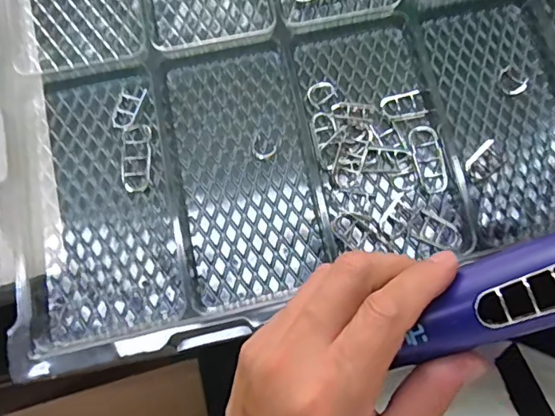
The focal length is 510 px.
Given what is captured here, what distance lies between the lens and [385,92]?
398 mm

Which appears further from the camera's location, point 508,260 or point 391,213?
point 391,213

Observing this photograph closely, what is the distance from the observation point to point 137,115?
0.400m

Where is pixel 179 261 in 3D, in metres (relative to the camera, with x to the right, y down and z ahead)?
(-0.070, 0.037, 0.387)

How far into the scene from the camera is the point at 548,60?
0.390m

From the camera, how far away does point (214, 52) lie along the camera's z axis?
1.341ft

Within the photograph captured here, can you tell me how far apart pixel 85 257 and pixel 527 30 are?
1.286 ft

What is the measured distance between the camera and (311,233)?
0.385 meters

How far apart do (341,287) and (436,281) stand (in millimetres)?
43

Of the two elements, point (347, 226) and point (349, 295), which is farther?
point (347, 226)

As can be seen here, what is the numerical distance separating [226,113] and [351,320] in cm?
23.0

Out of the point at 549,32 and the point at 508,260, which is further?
the point at 549,32

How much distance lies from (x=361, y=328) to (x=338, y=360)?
1.6cm

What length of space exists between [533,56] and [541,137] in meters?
0.069

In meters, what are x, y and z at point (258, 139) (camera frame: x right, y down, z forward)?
(-0.014, -0.056, 0.398)

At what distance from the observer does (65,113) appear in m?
0.406

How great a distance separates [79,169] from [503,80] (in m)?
0.343

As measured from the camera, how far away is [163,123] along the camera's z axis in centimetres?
39.8

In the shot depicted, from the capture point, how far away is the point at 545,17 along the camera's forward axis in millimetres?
392

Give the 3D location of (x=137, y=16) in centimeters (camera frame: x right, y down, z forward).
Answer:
(-11.6, -16.1, 41.4)

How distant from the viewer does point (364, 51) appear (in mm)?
403
